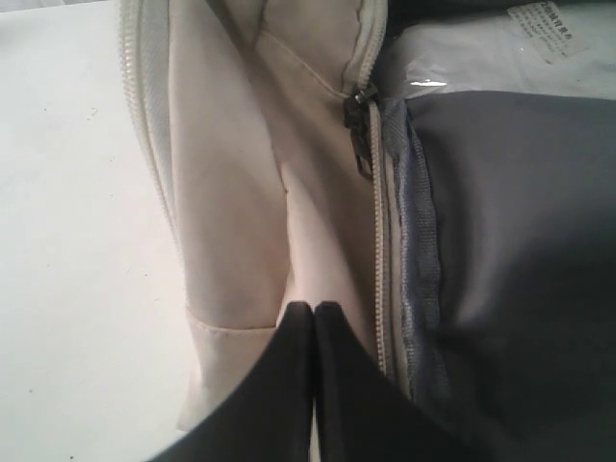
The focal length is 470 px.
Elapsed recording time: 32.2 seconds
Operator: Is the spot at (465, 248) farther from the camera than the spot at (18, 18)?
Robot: No
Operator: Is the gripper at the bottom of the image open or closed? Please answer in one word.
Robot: Closed
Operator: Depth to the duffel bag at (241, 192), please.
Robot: The depth is 13.5 centimeters.
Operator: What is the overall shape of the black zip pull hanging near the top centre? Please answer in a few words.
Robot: Narrow and elongated
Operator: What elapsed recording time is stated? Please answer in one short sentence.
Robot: The elapsed recording time is 32.2 seconds.
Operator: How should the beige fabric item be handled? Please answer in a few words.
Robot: Grip gently, avoiding snagging the zip
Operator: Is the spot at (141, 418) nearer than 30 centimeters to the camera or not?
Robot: Yes
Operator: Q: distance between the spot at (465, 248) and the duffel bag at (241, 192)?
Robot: Approximately 6.5 centimeters.
